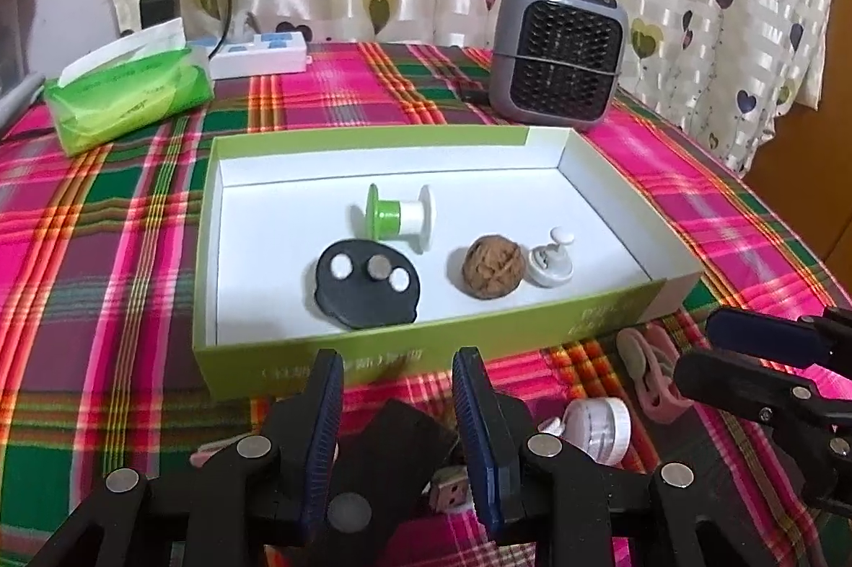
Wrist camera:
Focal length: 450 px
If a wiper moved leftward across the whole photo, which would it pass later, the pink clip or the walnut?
the walnut
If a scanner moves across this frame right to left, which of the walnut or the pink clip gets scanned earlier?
the pink clip
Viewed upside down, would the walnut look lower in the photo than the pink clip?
yes
